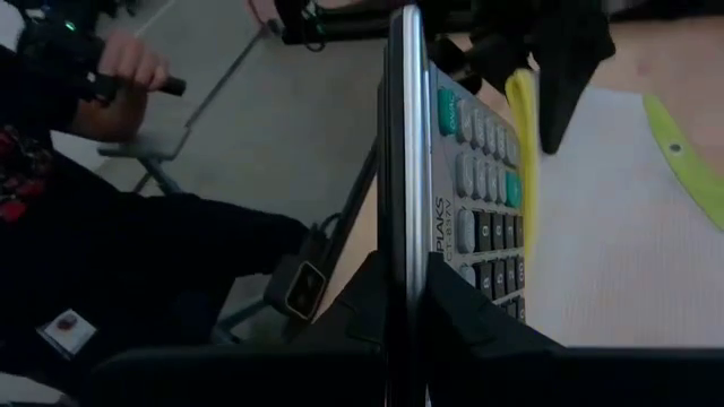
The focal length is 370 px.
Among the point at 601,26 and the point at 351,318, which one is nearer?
the point at 351,318

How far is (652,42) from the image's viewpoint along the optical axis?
16.03 inches

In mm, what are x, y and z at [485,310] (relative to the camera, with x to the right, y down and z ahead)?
(23, 20, 70)

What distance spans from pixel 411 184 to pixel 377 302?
0.097 feet

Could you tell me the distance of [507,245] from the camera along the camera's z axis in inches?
6.18

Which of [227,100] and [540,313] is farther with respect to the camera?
[227,100]

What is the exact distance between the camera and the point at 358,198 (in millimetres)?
411

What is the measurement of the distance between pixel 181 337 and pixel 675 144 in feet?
2.82

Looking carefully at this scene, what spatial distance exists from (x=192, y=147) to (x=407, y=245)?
7.479 feet

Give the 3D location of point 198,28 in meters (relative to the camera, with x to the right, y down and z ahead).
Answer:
(-1.382, -1.476, 3.066)

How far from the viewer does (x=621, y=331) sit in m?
0.26

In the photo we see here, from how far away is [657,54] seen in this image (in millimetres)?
394

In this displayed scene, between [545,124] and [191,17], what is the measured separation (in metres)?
3.81

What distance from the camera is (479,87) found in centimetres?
29.8

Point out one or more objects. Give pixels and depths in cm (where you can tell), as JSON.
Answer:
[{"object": "silver calculator", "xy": [475, 170], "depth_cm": 13.8}, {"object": "person", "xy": [102, 226]}]

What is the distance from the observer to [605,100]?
0.38m

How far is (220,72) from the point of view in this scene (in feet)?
8.30

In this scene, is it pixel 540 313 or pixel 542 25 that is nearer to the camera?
pixel 542 25
